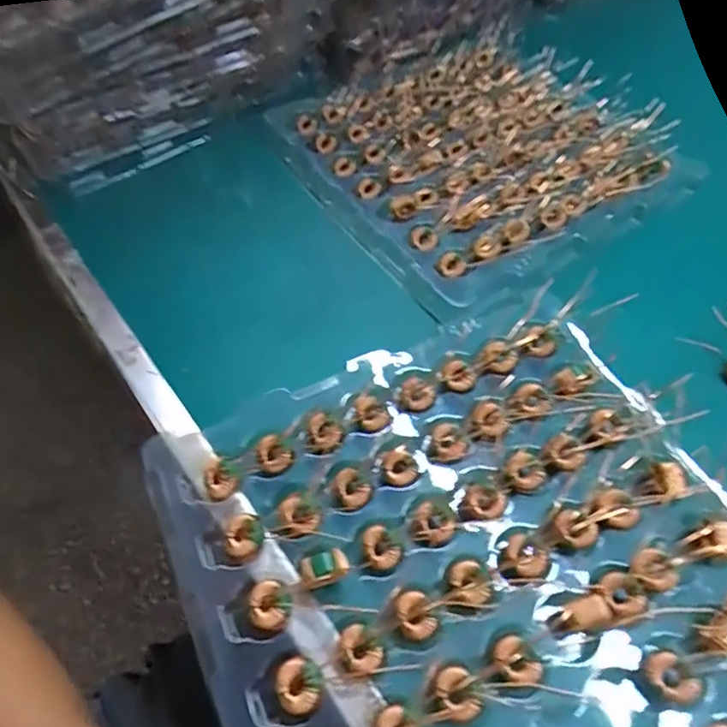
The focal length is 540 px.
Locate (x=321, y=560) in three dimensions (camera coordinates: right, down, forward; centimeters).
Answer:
(-2.1, 9.9, 26.9)

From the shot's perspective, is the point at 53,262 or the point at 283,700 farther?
the point at 53,262

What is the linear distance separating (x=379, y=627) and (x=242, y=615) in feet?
0.219

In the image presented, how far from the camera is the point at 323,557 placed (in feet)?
0.884

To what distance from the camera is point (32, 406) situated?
1.157 m

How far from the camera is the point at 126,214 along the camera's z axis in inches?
21.01

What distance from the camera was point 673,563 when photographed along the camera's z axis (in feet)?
0.916

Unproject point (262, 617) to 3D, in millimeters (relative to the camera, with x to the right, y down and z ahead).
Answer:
(-49, 122, 258)

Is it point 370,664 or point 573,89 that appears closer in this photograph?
point 370,664

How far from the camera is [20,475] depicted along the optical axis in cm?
116.4

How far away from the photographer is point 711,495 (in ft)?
0.961

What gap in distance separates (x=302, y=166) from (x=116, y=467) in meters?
0.859

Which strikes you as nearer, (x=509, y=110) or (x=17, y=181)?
(x=17, y=181)

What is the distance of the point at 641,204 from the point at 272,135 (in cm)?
36.9

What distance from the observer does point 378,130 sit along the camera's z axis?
0.502 meters

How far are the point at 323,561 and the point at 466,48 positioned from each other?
0.542 meters

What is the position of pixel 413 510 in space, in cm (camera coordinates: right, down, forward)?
(2.7, 7.9, 28.9)

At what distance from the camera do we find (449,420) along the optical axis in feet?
1.072

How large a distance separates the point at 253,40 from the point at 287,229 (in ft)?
0.684

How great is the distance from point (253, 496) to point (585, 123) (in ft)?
1.484

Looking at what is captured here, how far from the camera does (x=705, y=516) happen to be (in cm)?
29.0

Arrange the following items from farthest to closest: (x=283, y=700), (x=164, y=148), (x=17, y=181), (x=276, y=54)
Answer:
(x=276, y=54) > (x=164, y=148) > (x=17, y=181) > (x=283, y=700)

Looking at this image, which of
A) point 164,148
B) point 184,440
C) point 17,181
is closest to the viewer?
point 184,440
